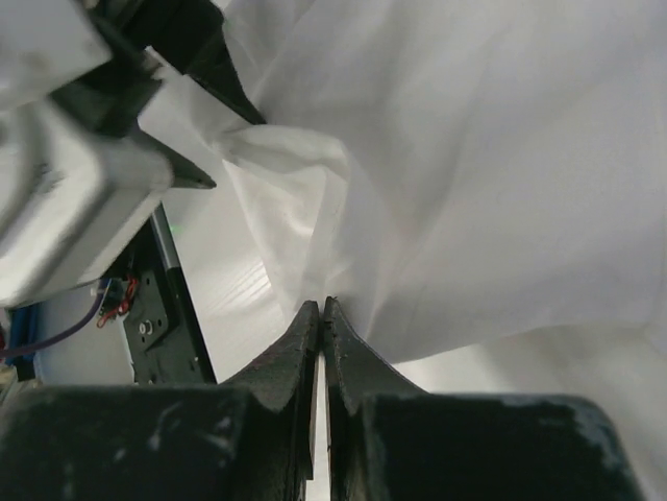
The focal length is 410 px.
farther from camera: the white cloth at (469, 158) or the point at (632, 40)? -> Probably the white cloth at (469, 158).
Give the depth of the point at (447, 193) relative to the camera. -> 175 mm or so.
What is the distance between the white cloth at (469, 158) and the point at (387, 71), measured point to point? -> 61 mm or so.
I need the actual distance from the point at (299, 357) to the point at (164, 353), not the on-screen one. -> About 313 mm apart.
